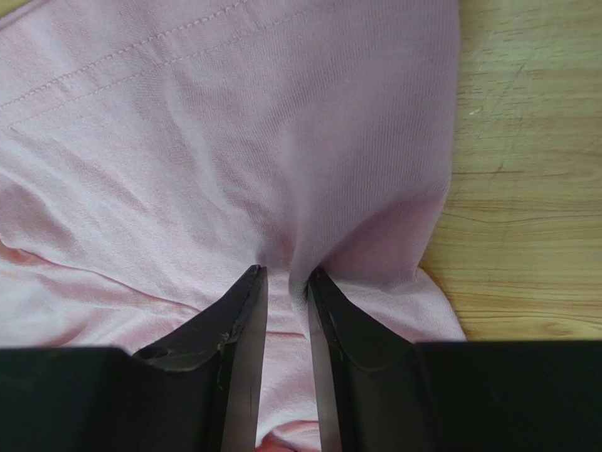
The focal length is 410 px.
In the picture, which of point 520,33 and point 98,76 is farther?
point 98,76

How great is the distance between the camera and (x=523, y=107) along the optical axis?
94 mm

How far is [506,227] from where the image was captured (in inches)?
4.64

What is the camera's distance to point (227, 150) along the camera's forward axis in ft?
0.399

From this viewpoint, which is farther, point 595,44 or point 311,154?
point 311,154

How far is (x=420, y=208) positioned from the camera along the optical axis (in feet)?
0.385

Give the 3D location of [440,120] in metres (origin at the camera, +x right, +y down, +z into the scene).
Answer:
(0.034, -0.026, 0.099)

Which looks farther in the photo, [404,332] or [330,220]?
[404,332]

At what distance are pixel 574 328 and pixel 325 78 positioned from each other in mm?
121

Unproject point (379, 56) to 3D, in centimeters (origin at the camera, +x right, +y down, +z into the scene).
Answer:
(1.8, -3.9, 9.3)

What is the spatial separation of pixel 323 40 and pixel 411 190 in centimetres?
4.6

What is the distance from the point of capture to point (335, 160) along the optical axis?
0.371 ft

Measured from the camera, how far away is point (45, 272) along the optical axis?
0.599ft

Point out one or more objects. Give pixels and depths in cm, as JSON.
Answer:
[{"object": "sleeve", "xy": [202, 142], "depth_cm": 12.1}]

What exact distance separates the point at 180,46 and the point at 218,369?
0.082 m

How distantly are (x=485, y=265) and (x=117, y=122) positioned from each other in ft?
0.405

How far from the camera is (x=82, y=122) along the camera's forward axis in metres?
0.124

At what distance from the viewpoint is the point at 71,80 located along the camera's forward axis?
115mm
